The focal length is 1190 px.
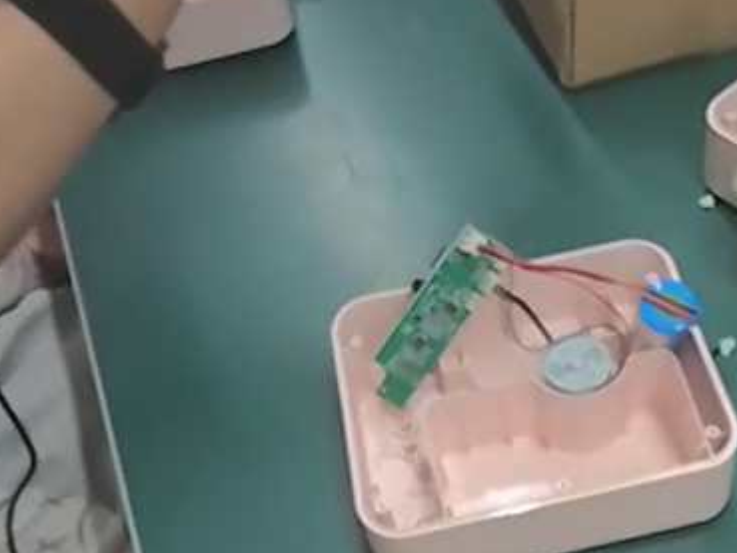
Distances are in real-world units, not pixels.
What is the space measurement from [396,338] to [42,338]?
0.330 metres

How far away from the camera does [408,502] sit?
1.410ft

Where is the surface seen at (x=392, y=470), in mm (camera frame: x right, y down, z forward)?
(9, 69, 433)

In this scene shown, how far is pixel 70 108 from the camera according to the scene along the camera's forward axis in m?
0.399

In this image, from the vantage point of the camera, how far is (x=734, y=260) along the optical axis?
0.480m

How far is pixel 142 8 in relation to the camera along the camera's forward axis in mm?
412

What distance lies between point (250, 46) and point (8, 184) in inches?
8.32

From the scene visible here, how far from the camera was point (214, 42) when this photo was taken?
1.873 feet

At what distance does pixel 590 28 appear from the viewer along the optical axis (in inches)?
20.40

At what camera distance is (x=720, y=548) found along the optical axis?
1.324 ft

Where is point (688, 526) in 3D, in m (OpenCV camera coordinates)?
(0.109, 0.085, 0.403)

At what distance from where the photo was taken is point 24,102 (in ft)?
1.235

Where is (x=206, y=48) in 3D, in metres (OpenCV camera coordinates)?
(-0.077, -0.109, 0.570)

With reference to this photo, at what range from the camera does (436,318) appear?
43.2cm
